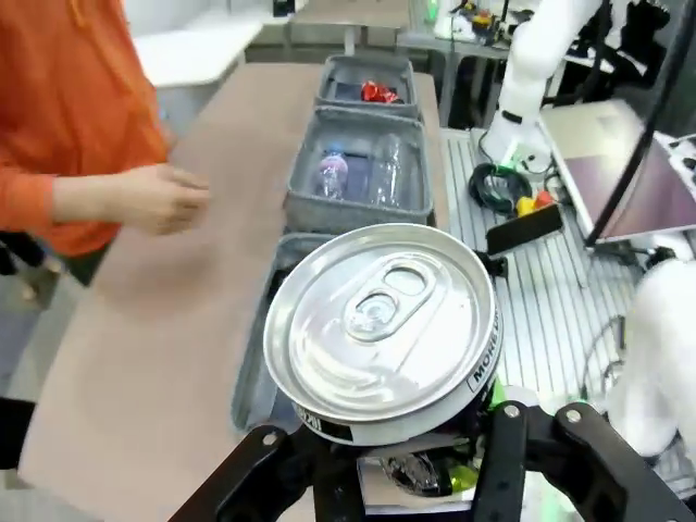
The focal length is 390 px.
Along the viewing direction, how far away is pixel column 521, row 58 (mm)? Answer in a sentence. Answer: The distance between the lens and pixel column 521, row 58 is 765 millimeters.
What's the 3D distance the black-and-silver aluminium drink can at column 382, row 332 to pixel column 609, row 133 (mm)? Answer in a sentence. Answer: Between the black-and-silver aluminium drink can at column 382, row 332 and pixel column 609, row 133, the distance is 1328 millimeters.
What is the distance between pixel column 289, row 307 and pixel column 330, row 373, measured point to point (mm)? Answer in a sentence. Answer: As the crow flies, pixel column 289, row 307 to pixel column 330, row 373 is 22 millimeters.
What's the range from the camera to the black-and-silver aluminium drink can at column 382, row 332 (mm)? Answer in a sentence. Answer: Measured from the camera, the black-and-silver aluminium drink can at column 382, row 332 is 91 millimeters away.
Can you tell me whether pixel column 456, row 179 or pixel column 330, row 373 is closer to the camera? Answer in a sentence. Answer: Comparing pixel column 456, row 179 and pixel column 330, row 373, the smaller distance from the camera belongs to pixel column 330, row 373.
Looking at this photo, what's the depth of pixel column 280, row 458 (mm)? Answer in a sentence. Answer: Pixel column 280, row 458 is at a depth of 93 millimeters.
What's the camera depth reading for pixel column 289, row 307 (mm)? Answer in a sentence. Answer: Measured from the camera, pixel column 289, row 307 is 102 millimeters away.
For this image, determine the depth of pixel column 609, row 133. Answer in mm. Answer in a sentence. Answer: The depth at pixel column 609, row 133 is 1024 millimeters.
